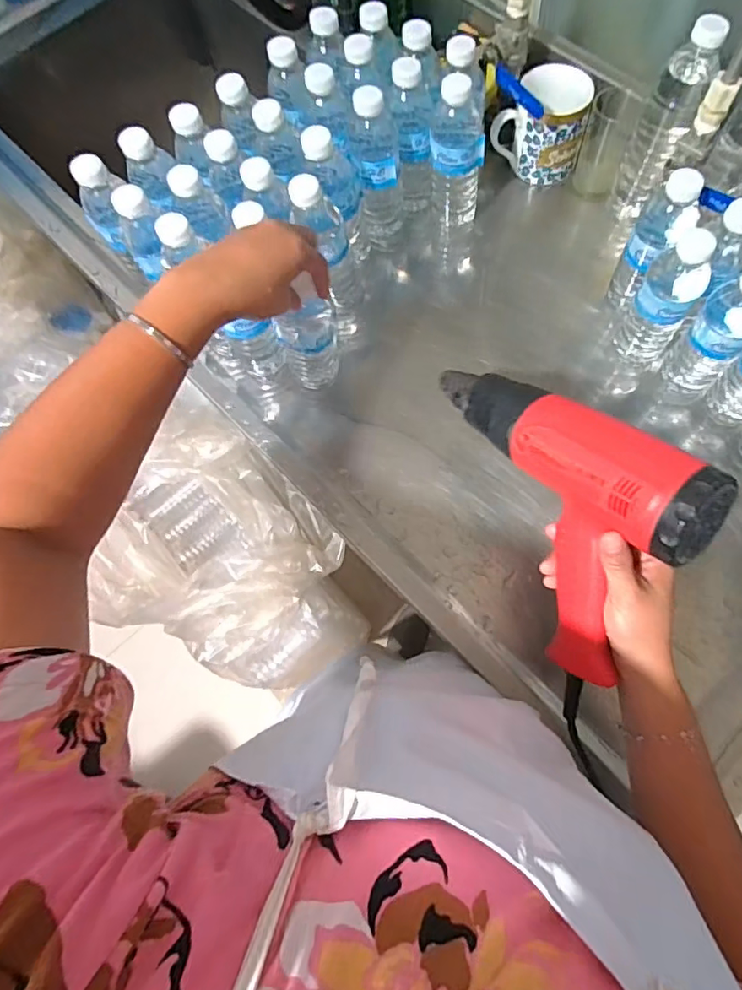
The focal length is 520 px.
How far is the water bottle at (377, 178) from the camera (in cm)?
61.4
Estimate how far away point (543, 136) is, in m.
0.628
